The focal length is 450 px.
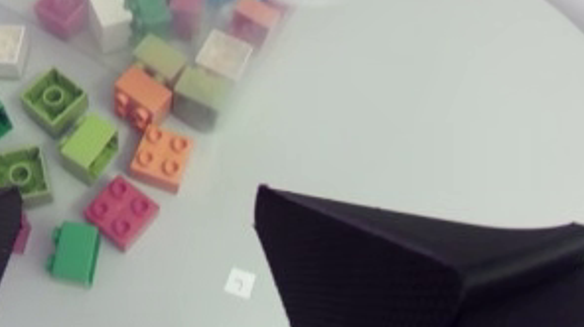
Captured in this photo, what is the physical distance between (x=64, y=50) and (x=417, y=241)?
29.6cm

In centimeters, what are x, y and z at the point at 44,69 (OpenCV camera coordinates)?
(-17.0, -6.3, 27.1)

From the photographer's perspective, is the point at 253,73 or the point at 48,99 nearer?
the point at 253,73

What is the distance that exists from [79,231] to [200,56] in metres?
0.112

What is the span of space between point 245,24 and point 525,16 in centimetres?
45.5

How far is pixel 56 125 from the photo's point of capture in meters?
0.242

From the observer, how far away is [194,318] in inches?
9.77

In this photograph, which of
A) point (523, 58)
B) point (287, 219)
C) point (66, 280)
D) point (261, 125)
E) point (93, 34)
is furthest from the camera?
point (523, 58)

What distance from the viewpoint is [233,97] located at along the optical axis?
0.244 m

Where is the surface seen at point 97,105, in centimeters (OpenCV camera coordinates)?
(-12.8, -3.7, 27.6)

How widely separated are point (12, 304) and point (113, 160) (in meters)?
0.111

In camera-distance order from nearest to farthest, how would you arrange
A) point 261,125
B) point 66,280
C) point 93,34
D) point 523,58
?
1. point 66,280
2. point 93,34
3. point 261,125
4. point 523,58

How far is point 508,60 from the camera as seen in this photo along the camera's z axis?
1.430 feet

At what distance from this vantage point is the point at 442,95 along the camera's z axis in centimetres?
37.9

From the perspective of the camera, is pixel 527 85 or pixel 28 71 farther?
pixel 527 85

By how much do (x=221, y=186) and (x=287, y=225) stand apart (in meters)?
0.189

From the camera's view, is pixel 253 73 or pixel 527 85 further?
pixel 527 85

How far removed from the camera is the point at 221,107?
0.848ft

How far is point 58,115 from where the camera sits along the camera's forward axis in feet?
0.826

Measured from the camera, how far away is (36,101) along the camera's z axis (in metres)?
0.252

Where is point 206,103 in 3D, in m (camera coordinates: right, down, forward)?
(-0.051, -0.036, 0.260)

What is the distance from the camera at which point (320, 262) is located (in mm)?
88

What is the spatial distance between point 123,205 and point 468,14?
39.5 centimetres
